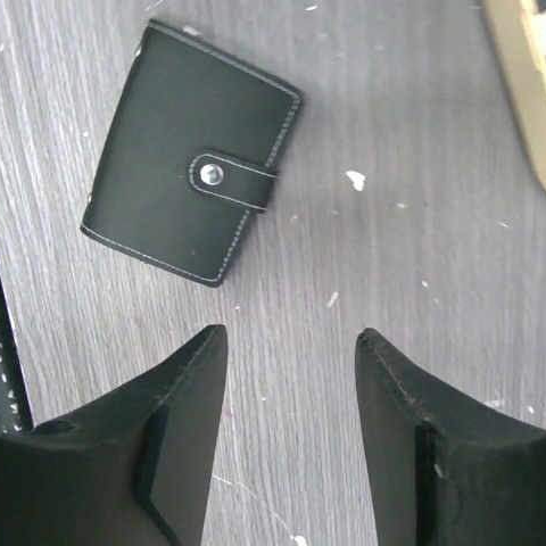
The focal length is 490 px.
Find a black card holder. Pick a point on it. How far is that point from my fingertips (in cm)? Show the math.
Where the fingertips would meet: pixel (287, 338), depth ≈ 14.9 cm
Black card holder: pixel (205, 116), depth ≈ 22.5 cm
Forward = object depth - fingertip depth = 22.5 - 14.9 = 7.6 cm
Right of the fingertips ≈ -3.9 cm
Down from the fingertips ≈ -9.2 cm
Straight-line distance = sqrt(forward^2 + right^2 + down^2) = sqrt(7.6^2 + (-3.9)^2 + (-9.2)^2) = 12.6 cm
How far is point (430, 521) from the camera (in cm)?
6.9
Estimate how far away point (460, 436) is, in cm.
6.8
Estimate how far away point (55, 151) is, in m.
0.244
